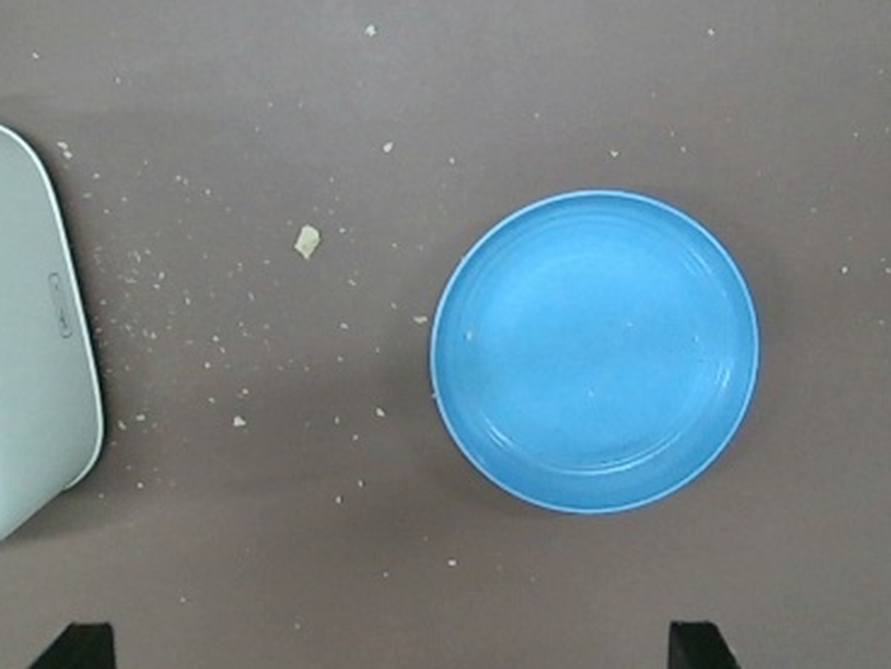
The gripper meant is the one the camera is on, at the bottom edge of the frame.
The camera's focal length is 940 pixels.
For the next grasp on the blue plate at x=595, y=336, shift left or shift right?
right
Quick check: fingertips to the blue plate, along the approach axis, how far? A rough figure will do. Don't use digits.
forty-two centimetres
